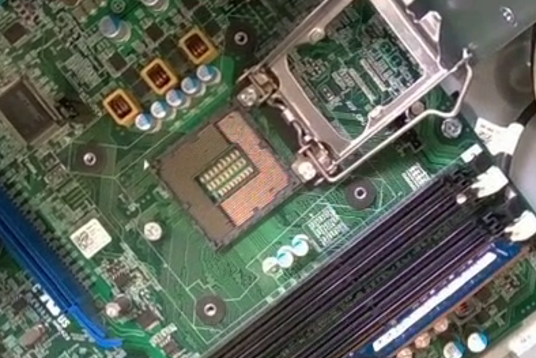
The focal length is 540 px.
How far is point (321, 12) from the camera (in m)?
0.190
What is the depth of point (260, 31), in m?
0.207
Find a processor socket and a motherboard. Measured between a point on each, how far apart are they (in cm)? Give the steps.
Processor socket: at (225, 169), depth ~ 21.0 cm
Motherboard: at (82, 149), depth ~ 20.9 cm
Gap across the image ~ 5.7 cm
Depth gap = 21.0 - 20.9 = 0.1 cm
Total distance = sqrt(gap across the image**2 + depth gap**2) = sqrt(5.7**2 + 0.1**2) = 5.7 cm
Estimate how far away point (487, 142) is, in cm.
21.8
